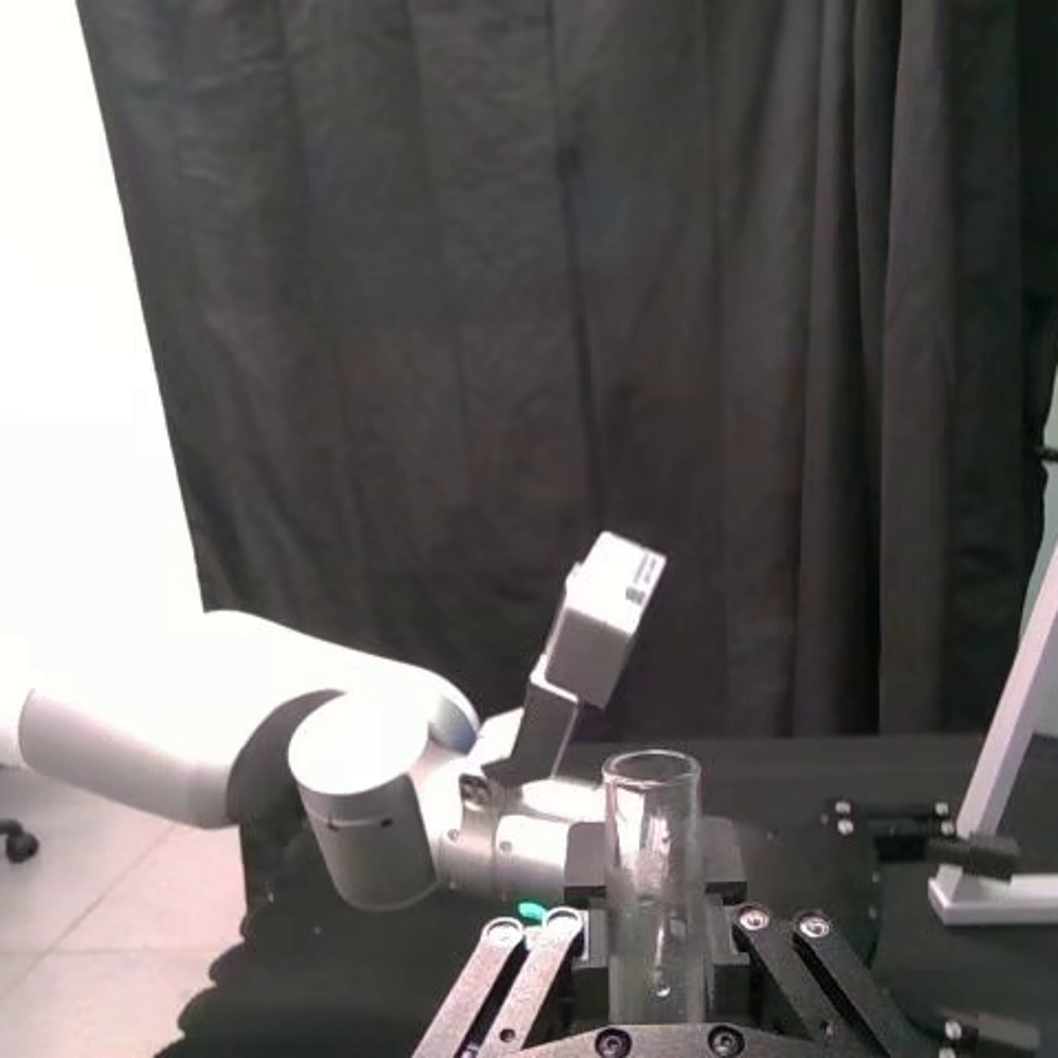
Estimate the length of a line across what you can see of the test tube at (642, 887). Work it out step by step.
Physical size: about 1.7 cm
Opposite edges: (607, 888), (704, 886)
Size in pixels = sqrt((704 - 607)^2 + (888 - 886)^2) = 97 px
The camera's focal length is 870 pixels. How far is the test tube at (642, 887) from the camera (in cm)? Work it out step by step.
Depth = focal length * physical size / size in pixels = 870 * 1.7 / 97 = 15.2 cm
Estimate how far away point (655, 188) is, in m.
1.101
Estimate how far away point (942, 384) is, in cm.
79.9
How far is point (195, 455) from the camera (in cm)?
129.0
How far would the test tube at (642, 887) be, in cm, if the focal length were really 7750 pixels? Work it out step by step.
Depth = focal length * physical size / size in pixels = 7750 * 1.7 / 97 = 135.8 cm
